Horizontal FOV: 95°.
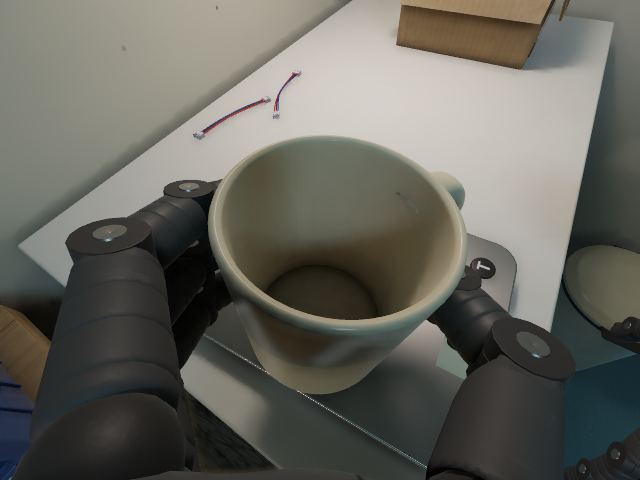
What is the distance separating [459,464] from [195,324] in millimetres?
94

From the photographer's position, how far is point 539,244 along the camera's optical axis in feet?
0.838

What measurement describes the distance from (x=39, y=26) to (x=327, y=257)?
12.75 inches

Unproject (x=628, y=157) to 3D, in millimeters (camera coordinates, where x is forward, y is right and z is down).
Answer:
(630, 662, -177)

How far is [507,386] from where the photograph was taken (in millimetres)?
70

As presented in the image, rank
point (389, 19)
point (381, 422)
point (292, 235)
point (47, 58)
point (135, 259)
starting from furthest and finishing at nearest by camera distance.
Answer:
point (389, 19), point (47, 58), point (381, 422), point (292, 235), point (135, 259)

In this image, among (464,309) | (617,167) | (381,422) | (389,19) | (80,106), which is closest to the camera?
(464,309)

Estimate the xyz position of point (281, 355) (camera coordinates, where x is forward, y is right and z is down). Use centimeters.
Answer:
(9.7, -1.3, 3.8)

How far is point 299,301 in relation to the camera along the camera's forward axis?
0.167 metres

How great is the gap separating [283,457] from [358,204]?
0.536ft

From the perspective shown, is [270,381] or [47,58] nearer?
[270,381]

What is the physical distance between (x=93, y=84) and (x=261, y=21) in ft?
0.886

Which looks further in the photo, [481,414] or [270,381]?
[270,381]

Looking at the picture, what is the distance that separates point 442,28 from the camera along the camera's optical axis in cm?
42.6

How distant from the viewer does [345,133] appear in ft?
1.175

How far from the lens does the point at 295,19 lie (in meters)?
0.510

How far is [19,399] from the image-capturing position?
241 mm

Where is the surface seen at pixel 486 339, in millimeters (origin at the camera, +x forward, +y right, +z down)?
(88, 50, 30)

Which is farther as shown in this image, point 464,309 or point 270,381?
point 270,381

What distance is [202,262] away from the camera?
11.1 centimetres

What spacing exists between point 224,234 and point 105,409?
5.5cm

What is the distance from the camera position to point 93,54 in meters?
0.293

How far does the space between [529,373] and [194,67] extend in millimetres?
465
